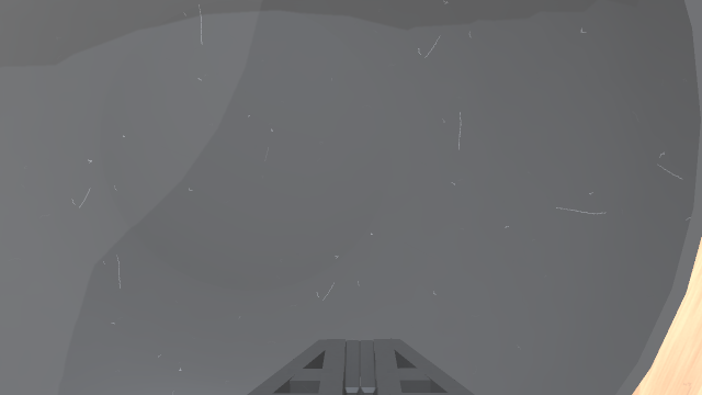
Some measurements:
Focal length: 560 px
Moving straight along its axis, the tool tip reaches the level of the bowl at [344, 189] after 7.0 centimeters.
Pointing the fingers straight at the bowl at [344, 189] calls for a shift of 0.4 centimeters to the left and 1.6 centimeters up.
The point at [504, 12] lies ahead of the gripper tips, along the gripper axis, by 5.7 centimeters.
